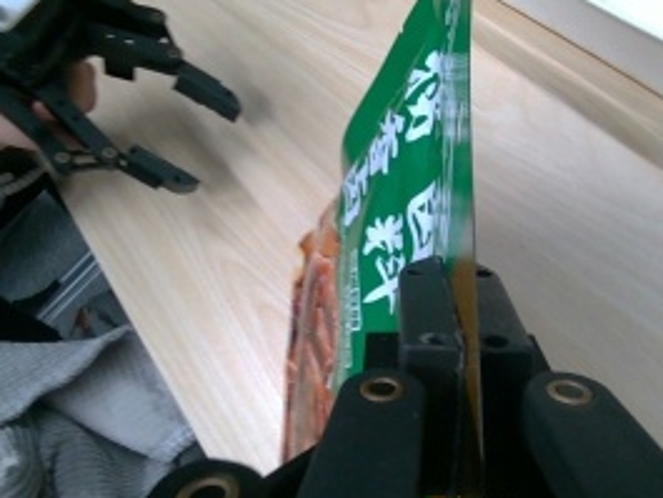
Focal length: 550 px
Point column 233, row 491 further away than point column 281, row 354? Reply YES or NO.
NO

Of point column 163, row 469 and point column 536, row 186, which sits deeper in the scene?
The more distant is point column 163, row 469.

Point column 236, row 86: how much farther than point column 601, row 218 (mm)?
Point column 236, row 86 sits 158 mm further back.

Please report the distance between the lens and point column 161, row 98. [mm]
Approximately 424 mm.

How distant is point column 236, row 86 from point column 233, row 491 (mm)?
It comes to 364 mm.

